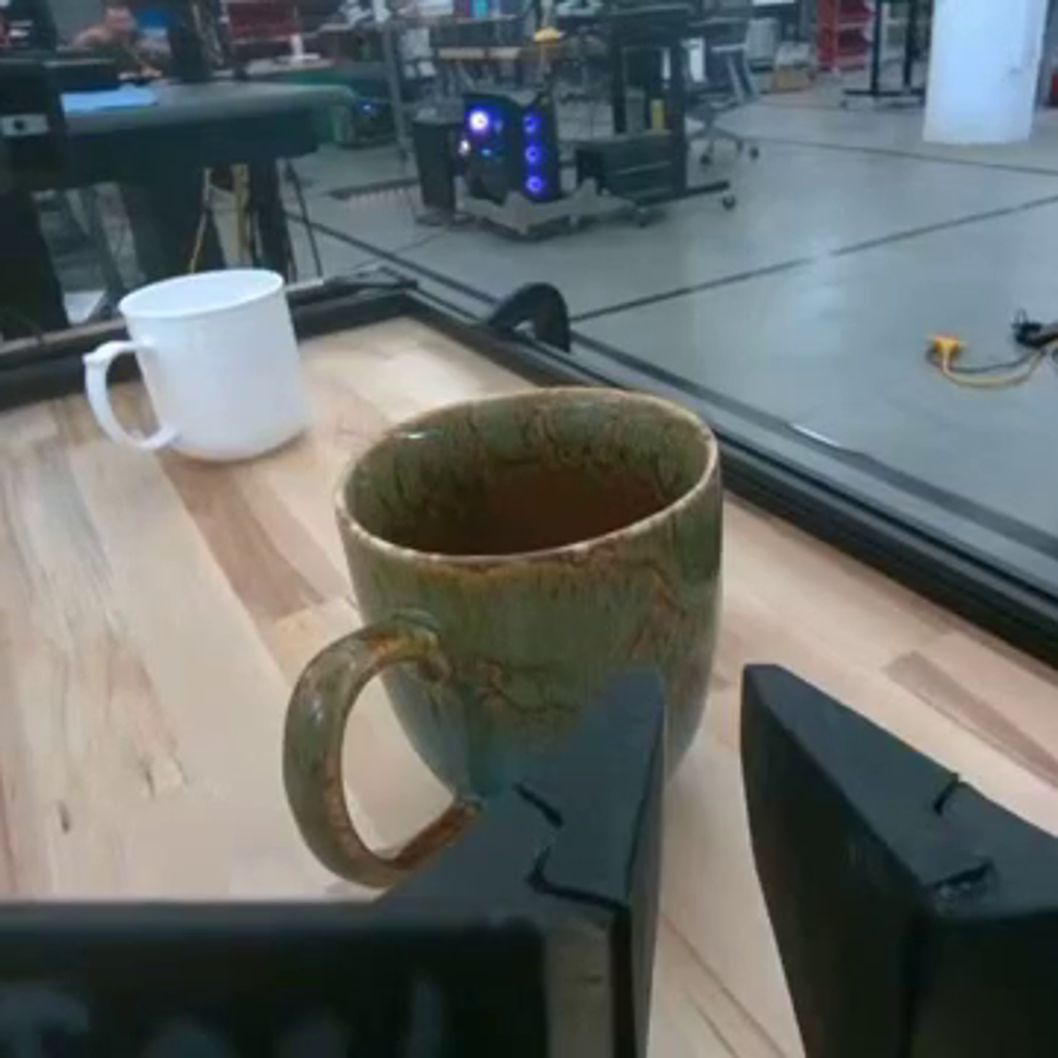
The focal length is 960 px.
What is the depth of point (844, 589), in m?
0.395
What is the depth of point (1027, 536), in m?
2.173
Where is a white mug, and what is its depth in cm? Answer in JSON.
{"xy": [210, 342], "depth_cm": 49.9}
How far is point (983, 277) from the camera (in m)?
3.891
